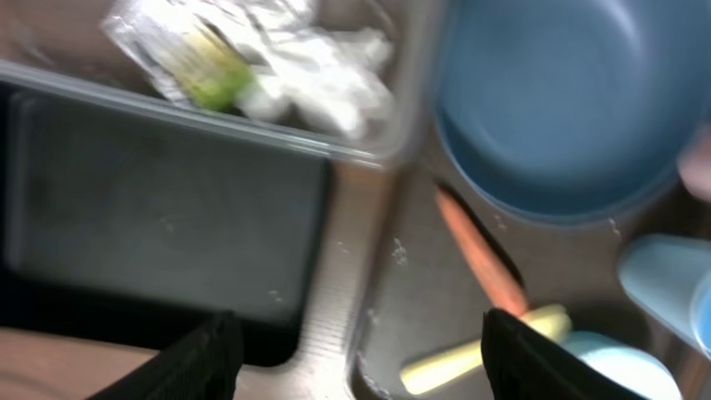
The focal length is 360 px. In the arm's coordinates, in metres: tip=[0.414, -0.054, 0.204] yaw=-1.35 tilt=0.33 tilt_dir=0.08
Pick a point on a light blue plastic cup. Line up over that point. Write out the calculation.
Light blue plastic cup: pixel (664, 262)
Going straight down, the gripper lands at: (344, 207)
Gap right in the image ≈ 0.244 m
Gap up in the image ≈ -0.035 m
Image right, in the arm's axes = (cos(yaw), sin(yaw)) = (cos(-1.35), sin(-1.35)) = (0.219, -0.976)
Image up, in the arm's axes = (-sin(yaw), cos(yaw)) = (0.976, 0.219)
Move = gap right × image right + gap up × image up = 0.244 × (0.219, -0.976) + (-0.035) × (0.976, 0.219) = (0.019, -0.246) m
New position = tip + move = (0.414, -0.054) + (0.019, -0.246) = (0.433, -0.300) m
Distance to move = √(0.019² + (-0.246)²) = 0.247 m
Lined up before the move (within 0.02 m)? 0.247 ≥ 0.02, so no
